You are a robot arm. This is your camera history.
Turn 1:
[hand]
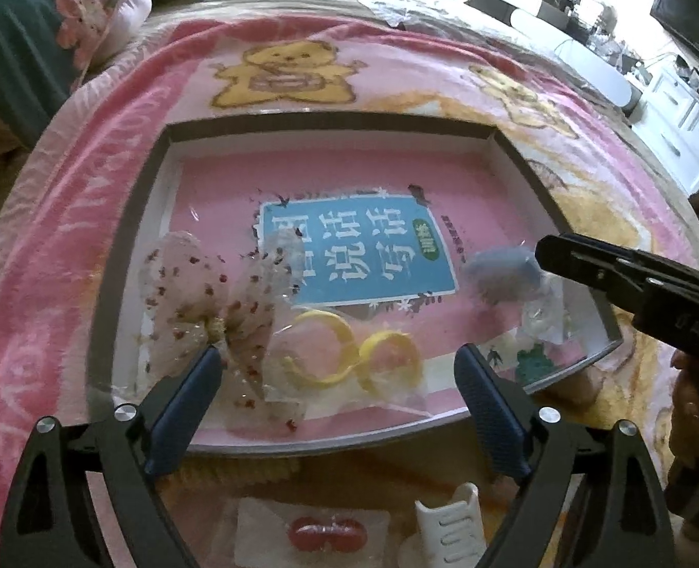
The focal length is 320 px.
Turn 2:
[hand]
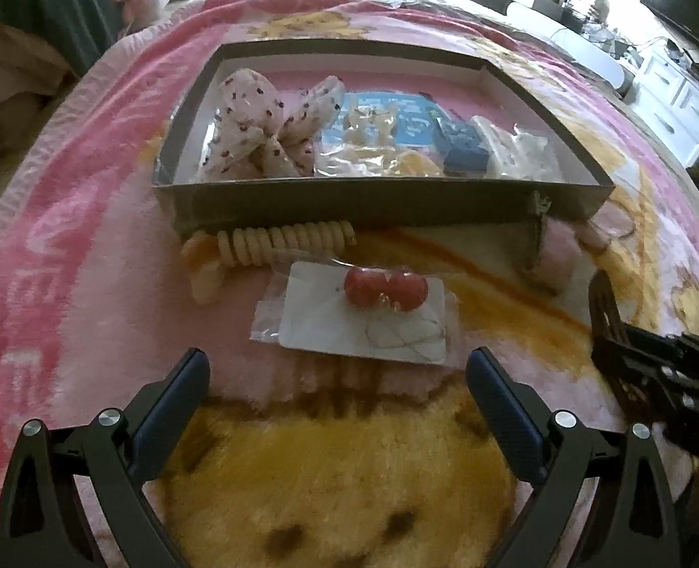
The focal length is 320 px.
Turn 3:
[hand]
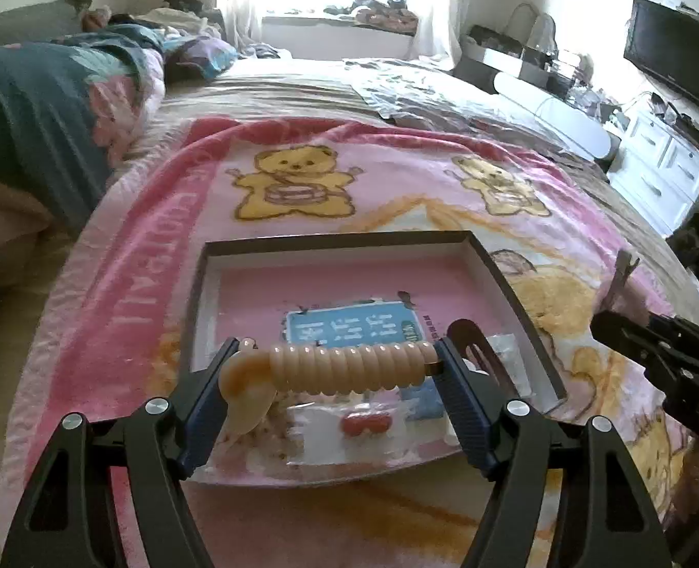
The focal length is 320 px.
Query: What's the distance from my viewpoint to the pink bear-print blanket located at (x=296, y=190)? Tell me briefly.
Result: The camera is 43.2 centimeters from the pink bear-print blanket located at (x=296, y=190).
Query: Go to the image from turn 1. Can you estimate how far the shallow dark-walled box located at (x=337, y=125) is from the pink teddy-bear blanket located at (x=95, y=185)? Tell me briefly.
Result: Somewhere around 22.4 centimeters.
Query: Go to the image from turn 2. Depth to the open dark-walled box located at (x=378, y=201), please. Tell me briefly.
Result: I'd estimate 14.4 centimeters.
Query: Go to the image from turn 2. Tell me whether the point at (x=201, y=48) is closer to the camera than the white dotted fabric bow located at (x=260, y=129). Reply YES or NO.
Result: NO
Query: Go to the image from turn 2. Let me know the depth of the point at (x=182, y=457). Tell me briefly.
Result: Maybe 9.4 centimeters.
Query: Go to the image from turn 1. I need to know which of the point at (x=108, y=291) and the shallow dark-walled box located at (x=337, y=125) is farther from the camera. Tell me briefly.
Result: The shallow dark-walled box located at (x=337, y=125) is farther.
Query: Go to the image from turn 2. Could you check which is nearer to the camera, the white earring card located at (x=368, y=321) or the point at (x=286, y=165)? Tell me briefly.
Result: Pretty sure it's the white earring card located at (x=368, y=321).
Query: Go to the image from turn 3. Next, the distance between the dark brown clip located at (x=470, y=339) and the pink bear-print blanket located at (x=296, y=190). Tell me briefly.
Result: I get 30.8 centimeters.
